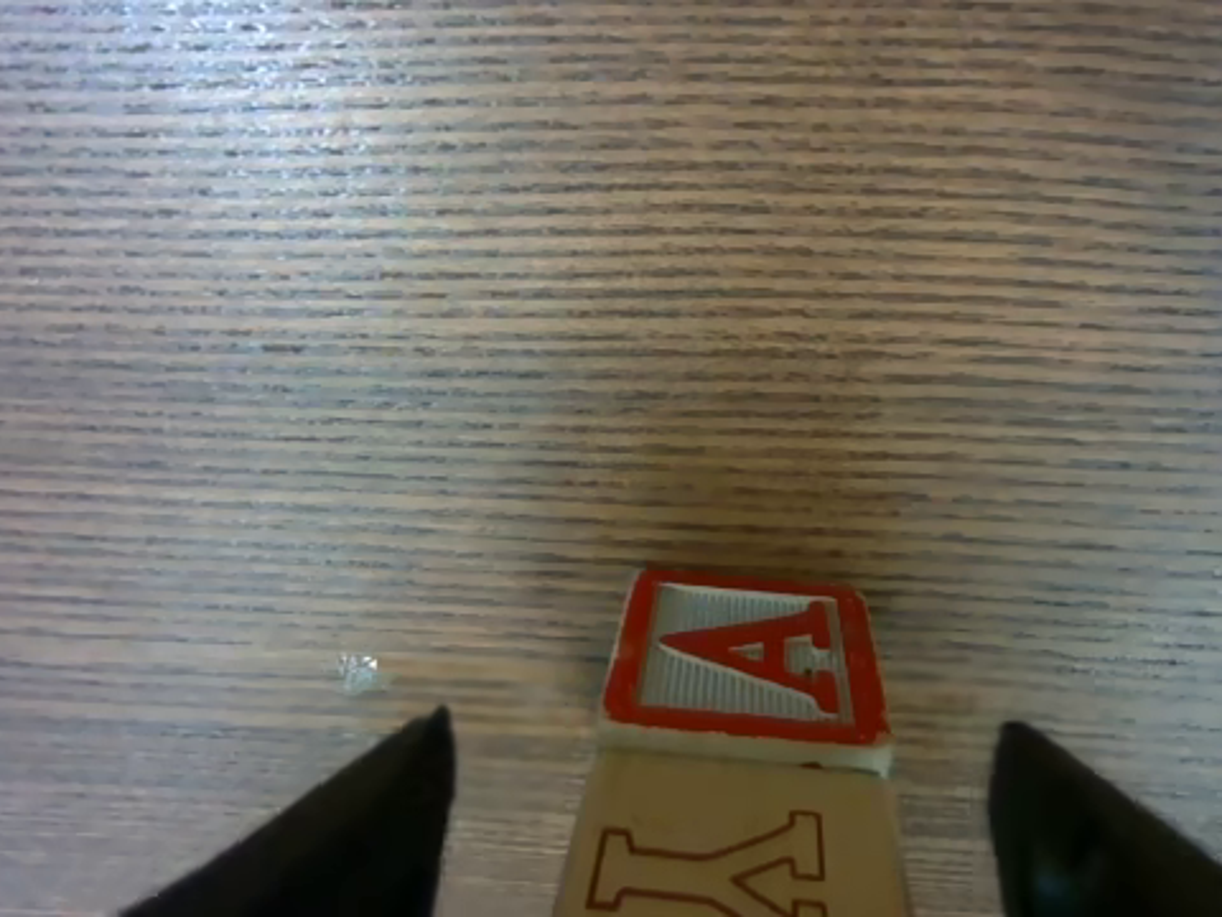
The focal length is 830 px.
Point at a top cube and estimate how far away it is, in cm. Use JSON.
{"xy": [742, 666], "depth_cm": 9.1}
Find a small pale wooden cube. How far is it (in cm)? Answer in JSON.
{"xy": [731, 839], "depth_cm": 7.3}
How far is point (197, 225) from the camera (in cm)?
9.5
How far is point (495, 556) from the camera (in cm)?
11.0
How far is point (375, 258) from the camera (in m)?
0.095
